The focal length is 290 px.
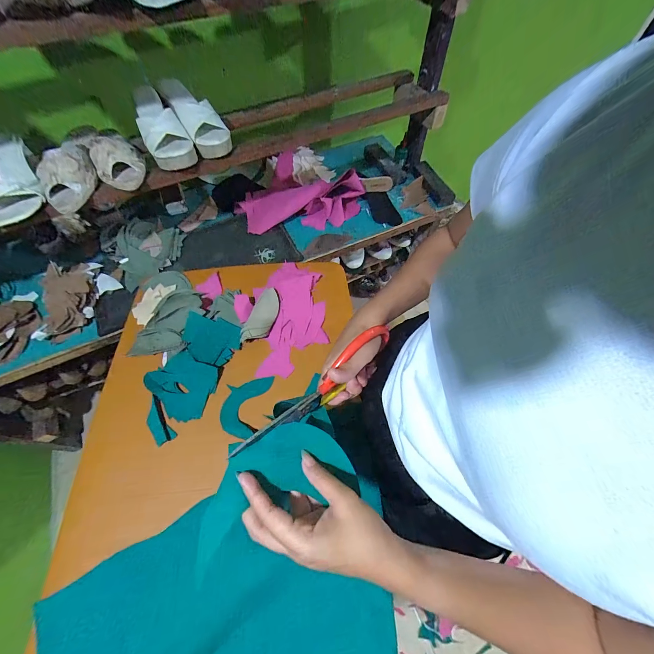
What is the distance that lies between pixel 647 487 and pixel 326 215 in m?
0.90

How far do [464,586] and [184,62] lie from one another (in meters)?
1.12

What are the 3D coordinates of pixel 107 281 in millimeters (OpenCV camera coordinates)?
(-606, -124, 807)

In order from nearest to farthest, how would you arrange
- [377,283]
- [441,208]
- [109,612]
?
[109,612]
[441,208]
[377,283]

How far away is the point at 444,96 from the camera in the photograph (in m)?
0.77

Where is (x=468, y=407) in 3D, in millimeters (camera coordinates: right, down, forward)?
(96, 55, 198)

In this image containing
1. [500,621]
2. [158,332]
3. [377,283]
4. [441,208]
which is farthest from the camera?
[377,283]

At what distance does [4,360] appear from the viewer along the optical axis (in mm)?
713

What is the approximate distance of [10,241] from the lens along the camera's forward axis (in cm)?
81.5

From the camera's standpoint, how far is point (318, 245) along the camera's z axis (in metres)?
0.88

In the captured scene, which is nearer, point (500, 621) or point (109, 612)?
point (500, 621)

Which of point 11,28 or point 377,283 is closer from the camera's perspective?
point 11,28

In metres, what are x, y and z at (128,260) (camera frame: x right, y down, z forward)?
(-0.540, -0.181, 0.797)

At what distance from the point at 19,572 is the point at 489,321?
1.61 m

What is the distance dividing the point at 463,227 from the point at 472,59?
2.362 ft

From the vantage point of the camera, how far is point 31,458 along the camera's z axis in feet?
3.94

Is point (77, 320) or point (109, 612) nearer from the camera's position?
point (109, 612)

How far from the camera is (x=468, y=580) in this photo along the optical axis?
228 millimetres

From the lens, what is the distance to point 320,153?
1078 millimetres

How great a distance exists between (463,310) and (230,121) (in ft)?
2.88

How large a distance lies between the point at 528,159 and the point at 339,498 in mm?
287

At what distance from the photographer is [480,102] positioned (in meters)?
0.86

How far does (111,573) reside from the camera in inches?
16.58
